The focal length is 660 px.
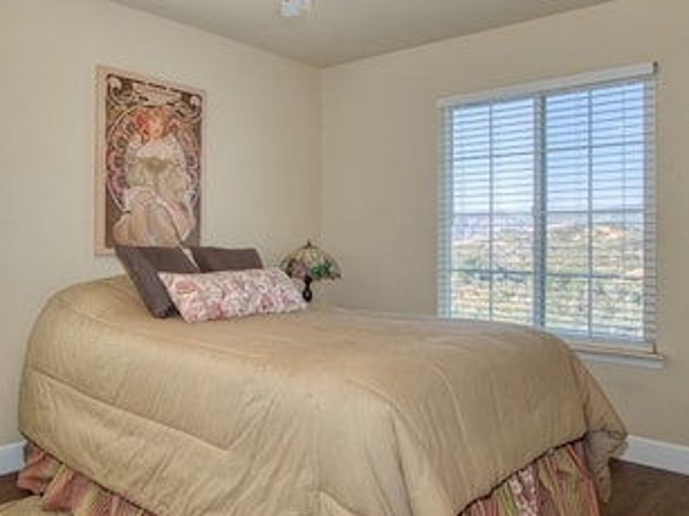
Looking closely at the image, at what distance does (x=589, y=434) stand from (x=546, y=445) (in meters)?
0.50

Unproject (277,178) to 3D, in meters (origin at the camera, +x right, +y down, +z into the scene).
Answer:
(-0.49, -0.56, 4.57)

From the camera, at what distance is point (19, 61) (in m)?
3.01

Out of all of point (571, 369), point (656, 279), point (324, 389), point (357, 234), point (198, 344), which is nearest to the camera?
point (324, 389)

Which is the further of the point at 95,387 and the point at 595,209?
the point at 595,209

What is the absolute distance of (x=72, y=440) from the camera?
263cm

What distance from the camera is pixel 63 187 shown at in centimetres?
324

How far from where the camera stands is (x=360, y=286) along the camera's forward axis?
477 cm

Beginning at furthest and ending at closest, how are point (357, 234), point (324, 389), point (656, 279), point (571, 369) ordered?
point (357, 234) → point (656, 279) → point (571, 369) → point (324, 389)

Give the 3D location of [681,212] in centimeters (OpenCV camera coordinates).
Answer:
(167, -24, 369)

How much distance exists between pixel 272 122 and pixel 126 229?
1.44 meters

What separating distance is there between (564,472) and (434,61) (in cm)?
270

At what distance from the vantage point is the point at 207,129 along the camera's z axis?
401cm

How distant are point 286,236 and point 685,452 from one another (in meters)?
2.59

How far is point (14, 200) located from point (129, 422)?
1360 mm

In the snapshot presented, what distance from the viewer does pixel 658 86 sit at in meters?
3.71

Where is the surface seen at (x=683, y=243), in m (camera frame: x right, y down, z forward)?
(1.67, -0.08, 3.69)

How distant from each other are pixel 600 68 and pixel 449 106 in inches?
34.2

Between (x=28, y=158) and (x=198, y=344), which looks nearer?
(x=198, y=344)

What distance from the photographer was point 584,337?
394 cm

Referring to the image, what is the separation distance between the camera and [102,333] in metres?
2.67

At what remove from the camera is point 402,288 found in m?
4.57

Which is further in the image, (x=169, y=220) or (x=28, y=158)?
(x=169, y=220)
